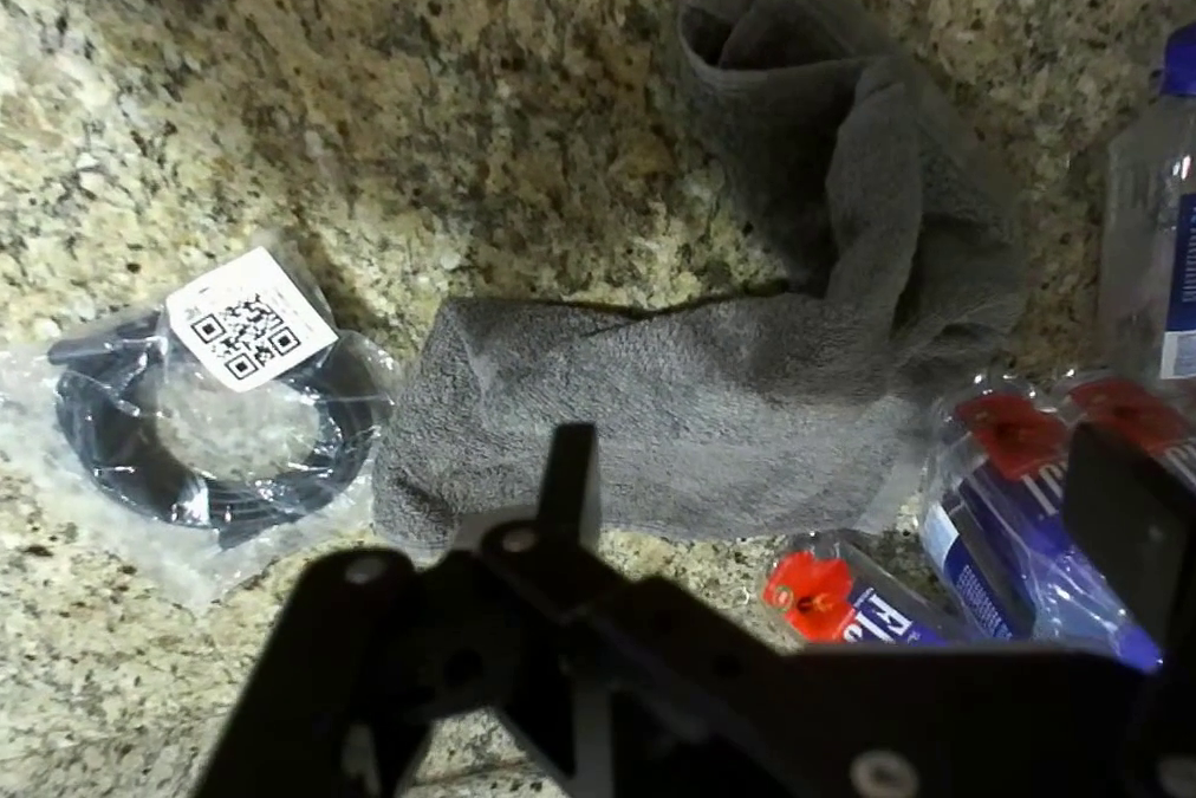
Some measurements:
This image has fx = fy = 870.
Edge to edge, the square white code label spans 0.051 meters.
The camera depth at the speckled brown granite counter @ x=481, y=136 is 0.375 meters.
The distance from the camera to the grey cloth towel is 0.349 meters.
